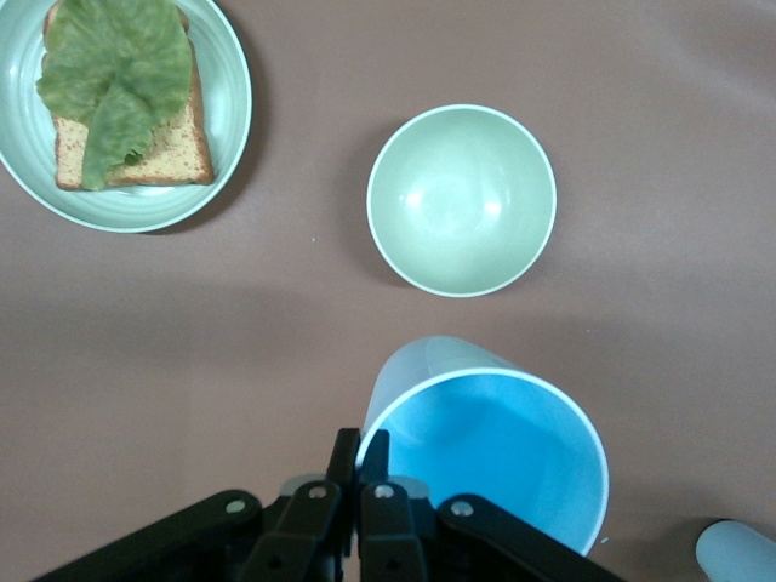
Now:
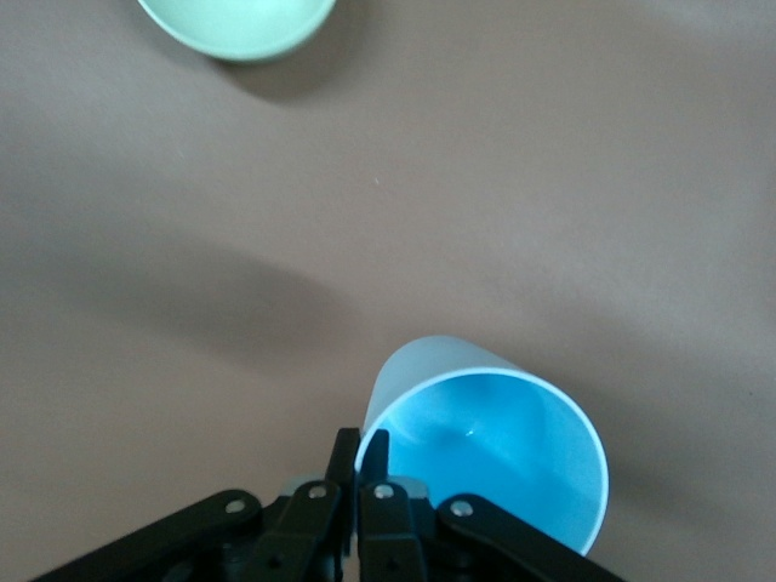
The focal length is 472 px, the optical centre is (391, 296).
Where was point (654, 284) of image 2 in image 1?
out of view
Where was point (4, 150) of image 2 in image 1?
[287, 395]
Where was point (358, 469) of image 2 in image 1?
on the gripper
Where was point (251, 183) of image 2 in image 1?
hidden
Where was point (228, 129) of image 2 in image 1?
[457, 326]
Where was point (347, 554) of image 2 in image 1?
on the gripper
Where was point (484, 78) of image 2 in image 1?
[661, 220]
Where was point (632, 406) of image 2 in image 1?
out of view
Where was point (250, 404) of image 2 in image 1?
hidden
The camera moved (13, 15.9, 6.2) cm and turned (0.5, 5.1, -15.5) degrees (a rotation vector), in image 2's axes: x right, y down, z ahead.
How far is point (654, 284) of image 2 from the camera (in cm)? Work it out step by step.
Same point in image 1: out of view, so can't triangulate
Depth ≈ 38.0 cm
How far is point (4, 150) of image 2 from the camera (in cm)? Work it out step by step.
Same point in image 1: (287, 395)
Lens distortion: small
With the camera's turn undone = (287, 395) rotated by (-0.5, -5.1, 15.5) degrees = (218, 364)
Parallax in x = 218 - 4 = 214 px
Pixels from centre = 218 - 391 = -173 px
Depth = (focal length * move right - pixels from centre * move ahead) / parallax = (472 * 13 - (-173) * 6.2) / 214 = (6136 - (-1072.6)) / 214 = 7208.6 / 214 = 33.7 cm
